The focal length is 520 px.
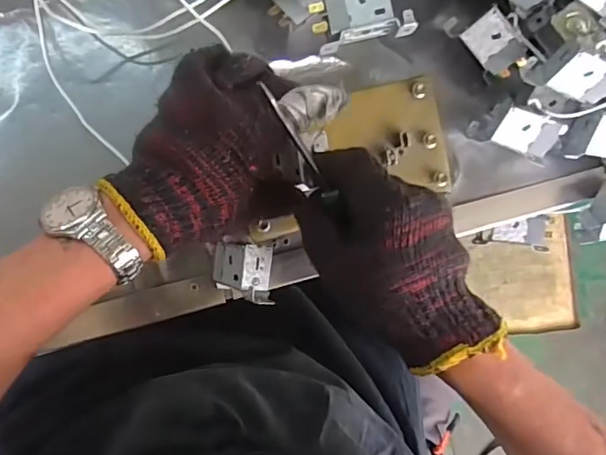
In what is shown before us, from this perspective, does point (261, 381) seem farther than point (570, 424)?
Yes

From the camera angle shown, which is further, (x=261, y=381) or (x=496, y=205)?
(x=496, y=205)

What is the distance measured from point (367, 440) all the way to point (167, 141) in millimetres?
278

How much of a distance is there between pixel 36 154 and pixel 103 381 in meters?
0.185

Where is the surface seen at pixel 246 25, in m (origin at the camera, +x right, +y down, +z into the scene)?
(-0.050, -0.167, 0.432)

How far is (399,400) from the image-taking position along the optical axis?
0.483 metres

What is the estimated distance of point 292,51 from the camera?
17.39 inches

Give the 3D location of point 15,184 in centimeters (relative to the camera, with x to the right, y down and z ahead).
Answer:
(-20.8, -3.1, 34.8)

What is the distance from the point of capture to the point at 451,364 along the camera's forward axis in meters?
0.300

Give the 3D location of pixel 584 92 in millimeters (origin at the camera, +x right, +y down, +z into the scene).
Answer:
(204, -99, 421)

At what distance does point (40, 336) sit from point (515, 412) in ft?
0.874

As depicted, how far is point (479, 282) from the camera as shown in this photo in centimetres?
132.0

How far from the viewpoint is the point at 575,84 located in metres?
0.416

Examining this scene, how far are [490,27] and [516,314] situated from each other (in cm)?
102.1

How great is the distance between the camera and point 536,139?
43.3 cm

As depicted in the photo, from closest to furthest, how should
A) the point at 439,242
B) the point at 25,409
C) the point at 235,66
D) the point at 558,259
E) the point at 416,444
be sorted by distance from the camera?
1. the point at 439,242
2. the point at 235,66
3. the point at 25,409
4. the point at 416,444
5. the point at 558,259

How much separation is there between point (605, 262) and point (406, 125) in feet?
3.785

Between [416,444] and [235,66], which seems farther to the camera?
[416,444]

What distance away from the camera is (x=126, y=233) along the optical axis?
11.42 inches

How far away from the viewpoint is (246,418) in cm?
37.9

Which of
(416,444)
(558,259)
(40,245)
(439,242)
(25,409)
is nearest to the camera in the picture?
(40,245)

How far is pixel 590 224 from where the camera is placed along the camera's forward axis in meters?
0.500

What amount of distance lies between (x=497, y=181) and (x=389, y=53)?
5.62 inches
